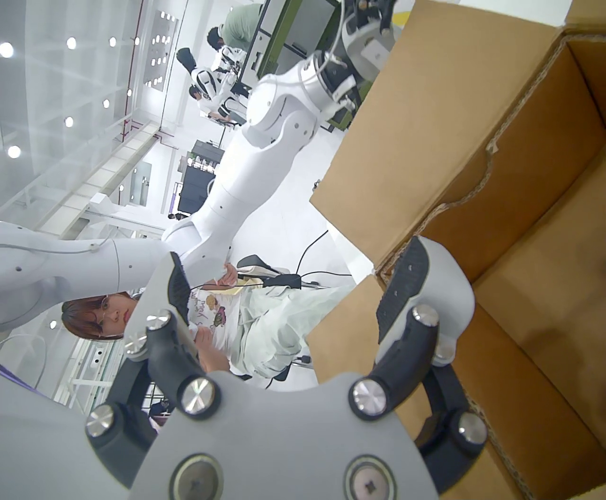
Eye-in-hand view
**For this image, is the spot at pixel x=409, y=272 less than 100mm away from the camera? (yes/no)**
yes

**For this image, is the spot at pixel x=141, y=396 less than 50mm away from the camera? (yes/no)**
no

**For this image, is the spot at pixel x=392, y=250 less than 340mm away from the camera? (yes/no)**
yes

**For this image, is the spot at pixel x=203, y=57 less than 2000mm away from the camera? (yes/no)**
no

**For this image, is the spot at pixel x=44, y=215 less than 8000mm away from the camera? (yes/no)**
yes

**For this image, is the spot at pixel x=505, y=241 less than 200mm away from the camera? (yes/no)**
no

